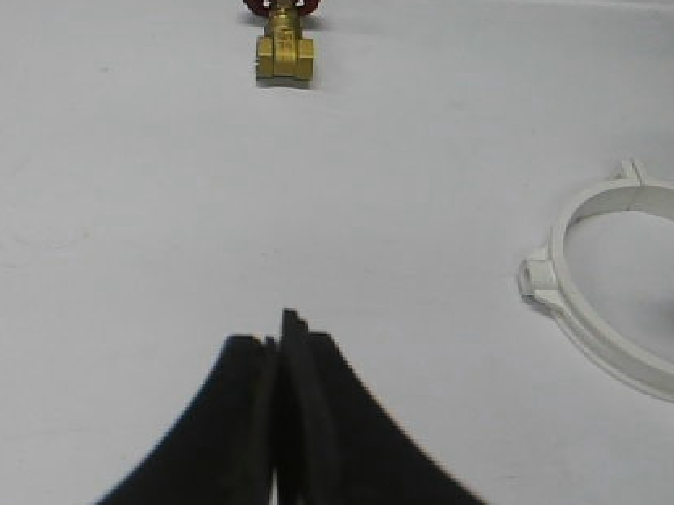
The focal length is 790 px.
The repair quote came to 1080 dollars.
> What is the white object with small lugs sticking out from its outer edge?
It is a ring that looks like a plastic pipe clamp or collar.
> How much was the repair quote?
1080 dollars
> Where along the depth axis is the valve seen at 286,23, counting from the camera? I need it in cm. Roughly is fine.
About 47cm.
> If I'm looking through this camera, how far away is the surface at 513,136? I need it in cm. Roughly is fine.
About 47cm.
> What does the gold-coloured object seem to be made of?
It seems to be made of metal, probably brass.
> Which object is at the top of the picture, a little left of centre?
A valve
